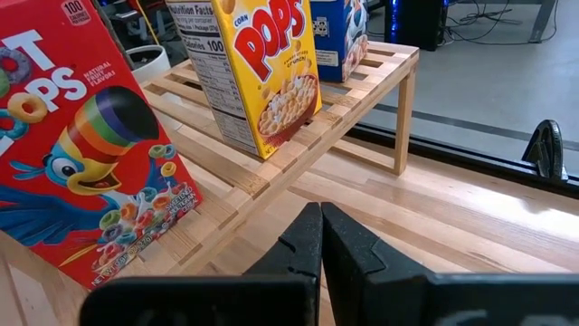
| d_depth(the surface at (447, 62), the surface at (555, 116)) | 67 centimeters |
| the surface at (166, 217) z distance from camera | 17 centimeters |
| farther one between the surface at (367, 302) and the surface at (342, 233) | The surface at (342, 233) |
| the surface at (498, 95) depth estimate | 184 centimeters |
